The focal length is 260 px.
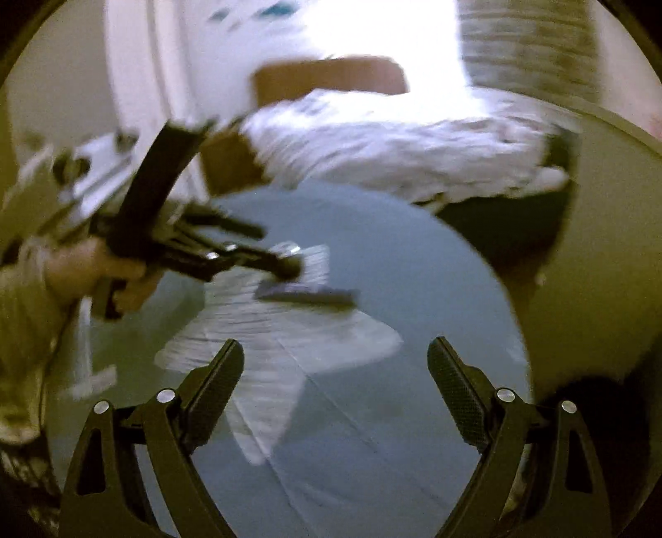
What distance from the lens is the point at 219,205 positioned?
0.400 m

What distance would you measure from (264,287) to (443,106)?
85.07 inches

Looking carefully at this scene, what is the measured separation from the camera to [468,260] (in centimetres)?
22.9

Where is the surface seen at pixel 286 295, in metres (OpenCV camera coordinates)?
(-0.041, 0.018, 0.228)

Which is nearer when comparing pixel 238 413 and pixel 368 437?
pixel 368 437

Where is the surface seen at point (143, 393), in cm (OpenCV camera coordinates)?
(-16.8, 10.5, 16.5)

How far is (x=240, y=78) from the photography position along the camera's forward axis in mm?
1701

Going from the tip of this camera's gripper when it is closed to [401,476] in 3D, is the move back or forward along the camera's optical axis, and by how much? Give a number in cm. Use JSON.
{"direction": "back", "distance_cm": 2.0}

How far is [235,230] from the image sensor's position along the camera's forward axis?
26.7cm

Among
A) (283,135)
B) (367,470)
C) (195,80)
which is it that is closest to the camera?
(367,470)

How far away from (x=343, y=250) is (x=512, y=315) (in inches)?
7.03

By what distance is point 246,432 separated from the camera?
142mm

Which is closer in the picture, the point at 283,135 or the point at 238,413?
the point at 238,413

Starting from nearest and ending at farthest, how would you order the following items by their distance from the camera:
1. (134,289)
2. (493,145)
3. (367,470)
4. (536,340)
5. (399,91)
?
(367,470)
(134,289)
(536,340)
(493,145)
(399,91)

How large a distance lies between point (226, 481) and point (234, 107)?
8.359ft

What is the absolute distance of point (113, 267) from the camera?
162 millimetres

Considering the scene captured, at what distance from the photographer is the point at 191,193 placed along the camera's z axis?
4.614ft

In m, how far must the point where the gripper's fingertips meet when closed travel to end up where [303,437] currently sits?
0.068

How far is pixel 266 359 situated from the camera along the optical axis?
0.186 meters

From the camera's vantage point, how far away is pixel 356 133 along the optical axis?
117.8 cm

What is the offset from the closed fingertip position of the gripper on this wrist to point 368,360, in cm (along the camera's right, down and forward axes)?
(2.5, 2.4, 4.4)

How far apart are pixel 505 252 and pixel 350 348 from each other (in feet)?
2.923

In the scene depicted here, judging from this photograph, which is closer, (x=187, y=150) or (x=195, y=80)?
(x=187, y=150)

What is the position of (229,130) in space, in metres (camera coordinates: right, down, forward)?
(-0.841, -1.183, 1.741)

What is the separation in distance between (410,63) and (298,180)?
7.804ft

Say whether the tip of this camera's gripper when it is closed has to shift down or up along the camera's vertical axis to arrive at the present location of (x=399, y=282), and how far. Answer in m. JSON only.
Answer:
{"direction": "up", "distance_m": 0.030}

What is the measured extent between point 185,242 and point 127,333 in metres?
0.163
